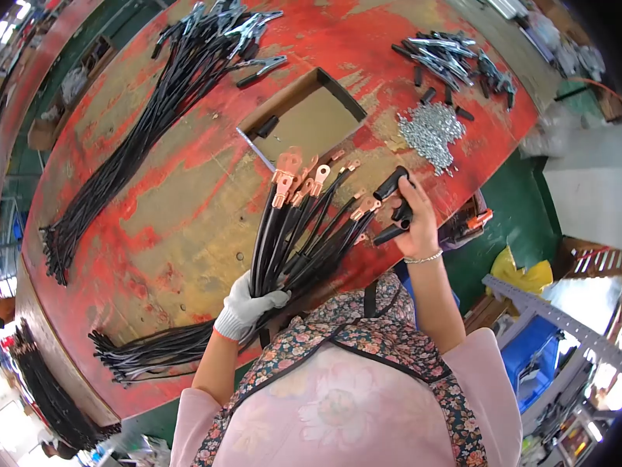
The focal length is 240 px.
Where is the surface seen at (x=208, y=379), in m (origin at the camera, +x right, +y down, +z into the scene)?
(-0.172, 0.252, 0.326)

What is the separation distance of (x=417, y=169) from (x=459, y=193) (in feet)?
0.46

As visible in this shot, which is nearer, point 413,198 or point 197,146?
point 413,198

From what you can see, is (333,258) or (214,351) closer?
(214,351)

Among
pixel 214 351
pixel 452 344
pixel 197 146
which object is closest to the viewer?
pixel 452 344

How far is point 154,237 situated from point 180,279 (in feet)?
0.47

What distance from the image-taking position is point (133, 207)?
0.55 meters

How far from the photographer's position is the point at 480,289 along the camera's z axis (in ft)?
4.75

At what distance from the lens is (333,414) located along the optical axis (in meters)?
0.17

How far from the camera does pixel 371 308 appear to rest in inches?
16.44

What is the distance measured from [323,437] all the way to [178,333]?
593 millimetres

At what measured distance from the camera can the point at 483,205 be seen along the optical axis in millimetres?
836

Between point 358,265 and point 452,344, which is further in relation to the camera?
point 358,265

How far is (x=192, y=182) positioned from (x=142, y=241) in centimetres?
24.0

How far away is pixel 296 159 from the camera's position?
0.24 meters

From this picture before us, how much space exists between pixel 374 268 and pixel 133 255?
27.07 inches

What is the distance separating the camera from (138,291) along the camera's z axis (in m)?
0.58

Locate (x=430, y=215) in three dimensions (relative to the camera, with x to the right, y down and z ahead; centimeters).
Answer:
(17.4, -2.7, 31.6)

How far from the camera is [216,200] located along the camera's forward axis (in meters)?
0.55

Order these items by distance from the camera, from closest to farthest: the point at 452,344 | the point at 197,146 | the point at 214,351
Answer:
the point at 452,344
the point at 214,351
the point at 197,146

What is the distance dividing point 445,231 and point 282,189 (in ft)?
2.59

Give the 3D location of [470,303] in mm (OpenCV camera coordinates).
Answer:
(1362, 559, 1621)

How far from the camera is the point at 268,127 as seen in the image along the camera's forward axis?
1.684ft
